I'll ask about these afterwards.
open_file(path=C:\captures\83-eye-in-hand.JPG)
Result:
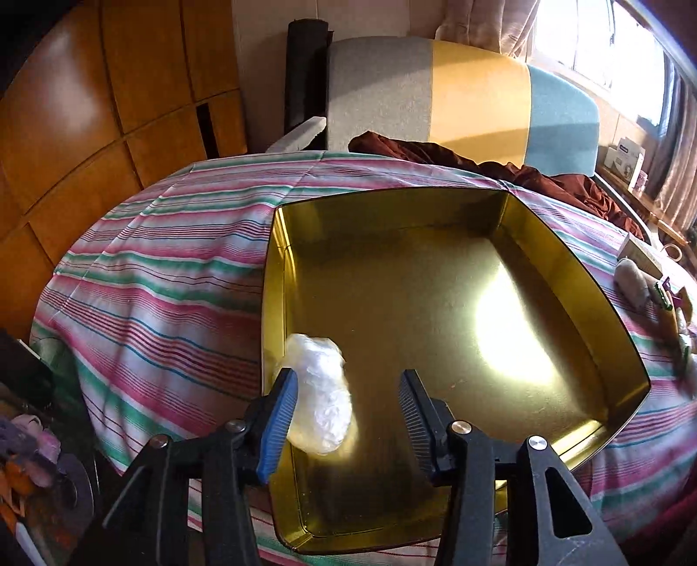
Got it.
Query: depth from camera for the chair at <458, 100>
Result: Roughly 669mm
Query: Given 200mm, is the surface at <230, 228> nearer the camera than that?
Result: Nope
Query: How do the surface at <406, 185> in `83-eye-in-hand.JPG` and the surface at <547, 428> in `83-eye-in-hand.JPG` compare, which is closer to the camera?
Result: The surface at <547, 428> in `83-eye-in-hand.JPG`
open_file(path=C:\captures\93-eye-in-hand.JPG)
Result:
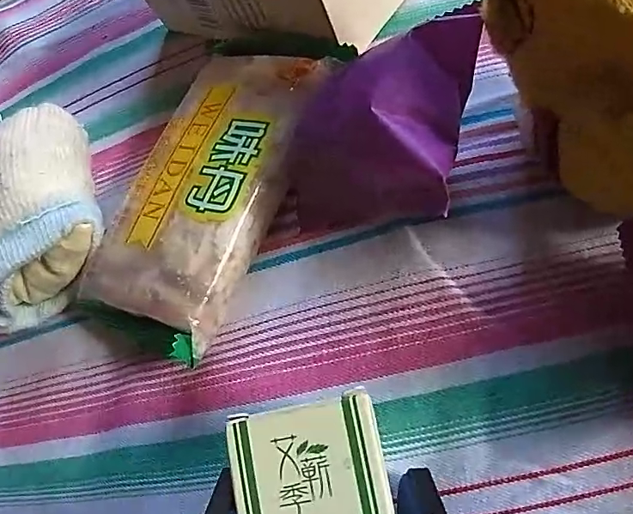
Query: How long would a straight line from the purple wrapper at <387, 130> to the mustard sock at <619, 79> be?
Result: Roughly 52mm
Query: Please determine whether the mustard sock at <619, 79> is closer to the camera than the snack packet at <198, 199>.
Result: Yep
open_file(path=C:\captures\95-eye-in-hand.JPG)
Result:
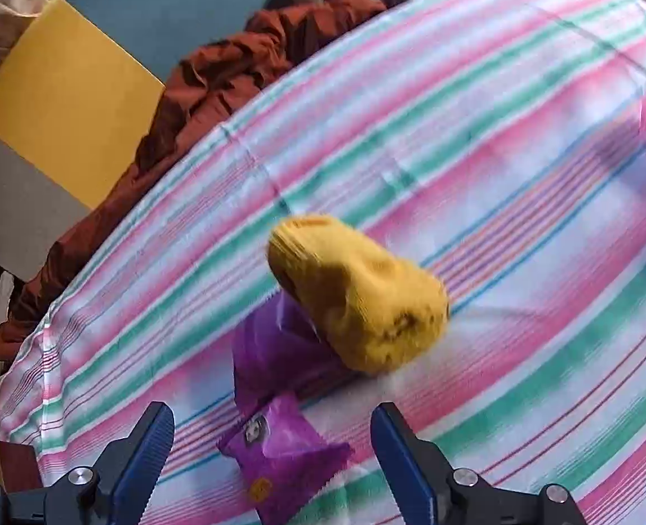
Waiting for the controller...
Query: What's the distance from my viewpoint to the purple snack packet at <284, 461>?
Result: Roughly 133mm
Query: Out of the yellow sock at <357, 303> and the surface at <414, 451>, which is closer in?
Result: The surface at <414, 451>
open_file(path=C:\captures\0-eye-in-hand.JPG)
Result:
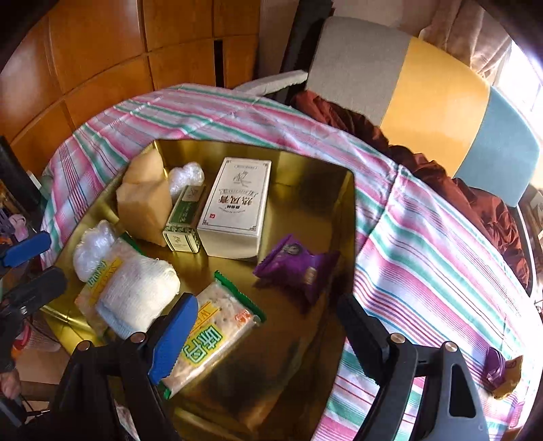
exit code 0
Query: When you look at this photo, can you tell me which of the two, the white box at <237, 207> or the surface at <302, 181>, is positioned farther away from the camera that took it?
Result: The surface at <302, 181>
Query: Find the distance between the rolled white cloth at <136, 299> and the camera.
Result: Roughly 133mm
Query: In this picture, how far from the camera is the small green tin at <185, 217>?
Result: Roughly 194mm
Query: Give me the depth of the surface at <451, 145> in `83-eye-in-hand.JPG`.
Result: Roughly 784mm
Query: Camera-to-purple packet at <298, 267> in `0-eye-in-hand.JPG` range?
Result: Roughly 169mm
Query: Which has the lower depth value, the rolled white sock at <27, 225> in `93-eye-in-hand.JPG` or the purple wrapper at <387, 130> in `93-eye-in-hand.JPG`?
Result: The purple wrapper
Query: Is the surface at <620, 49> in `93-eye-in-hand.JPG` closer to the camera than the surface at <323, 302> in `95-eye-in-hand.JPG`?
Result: Yep
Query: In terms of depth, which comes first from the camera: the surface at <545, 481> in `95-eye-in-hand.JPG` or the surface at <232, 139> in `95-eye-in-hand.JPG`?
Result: The surface at <545, 481> in `95-eye-in-hand.JPG`
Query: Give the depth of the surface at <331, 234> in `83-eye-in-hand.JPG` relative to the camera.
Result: Roughly 282mm
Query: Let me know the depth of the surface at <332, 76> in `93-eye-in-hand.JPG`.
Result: Roughly 143mm
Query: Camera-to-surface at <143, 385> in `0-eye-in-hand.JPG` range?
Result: Roughly 45mm
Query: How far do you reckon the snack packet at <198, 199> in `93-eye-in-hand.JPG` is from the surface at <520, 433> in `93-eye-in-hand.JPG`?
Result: Roughly 105mm
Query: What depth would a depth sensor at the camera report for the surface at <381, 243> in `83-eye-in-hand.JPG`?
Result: Roughly 277mm
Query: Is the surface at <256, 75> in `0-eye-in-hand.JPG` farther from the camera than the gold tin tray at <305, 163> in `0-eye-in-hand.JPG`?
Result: Yep
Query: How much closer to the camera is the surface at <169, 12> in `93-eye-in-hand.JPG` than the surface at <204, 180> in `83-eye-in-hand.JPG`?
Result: 253mm
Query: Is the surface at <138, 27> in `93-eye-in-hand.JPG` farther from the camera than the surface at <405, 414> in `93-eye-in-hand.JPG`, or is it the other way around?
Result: The surface at <138, 27> in `93-eye-in-hand.JPG`
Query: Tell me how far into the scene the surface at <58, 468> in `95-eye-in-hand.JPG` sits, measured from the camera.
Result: Roughly 230mm
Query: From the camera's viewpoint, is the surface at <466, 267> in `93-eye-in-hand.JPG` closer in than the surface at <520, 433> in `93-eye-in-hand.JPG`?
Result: Nope
